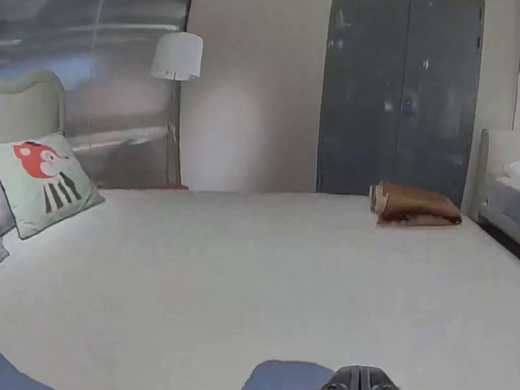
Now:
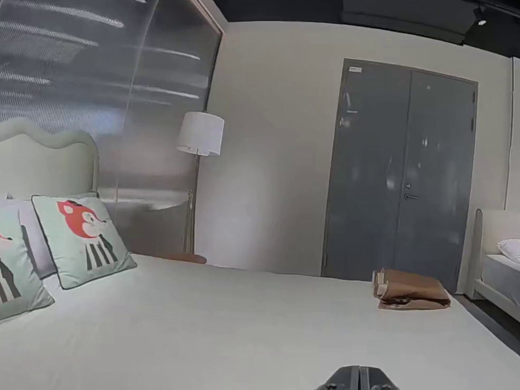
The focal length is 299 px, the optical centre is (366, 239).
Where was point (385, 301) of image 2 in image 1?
[385, 217]
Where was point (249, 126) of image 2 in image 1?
[232, 47]
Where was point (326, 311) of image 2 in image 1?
[312, 232]
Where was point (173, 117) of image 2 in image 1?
[148, 47]
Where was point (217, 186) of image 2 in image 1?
[201, 114]
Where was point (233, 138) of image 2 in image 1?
[216, 62]
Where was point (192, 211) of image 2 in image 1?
[176, 144]
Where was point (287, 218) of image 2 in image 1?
[277, 142]
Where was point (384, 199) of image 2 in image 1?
[382, 121]
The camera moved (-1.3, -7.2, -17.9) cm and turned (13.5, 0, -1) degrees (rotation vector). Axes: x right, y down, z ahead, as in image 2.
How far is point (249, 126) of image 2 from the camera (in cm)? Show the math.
In image 1: (232, 47)
Lens distortion: too large to triangulate
Estimated depth ≈ 272.6 cm
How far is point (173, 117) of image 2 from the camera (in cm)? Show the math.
In image 1: (148, 47)
Lens distortion: too large to triangulate
Estimated depth ≈ 210.6 cm
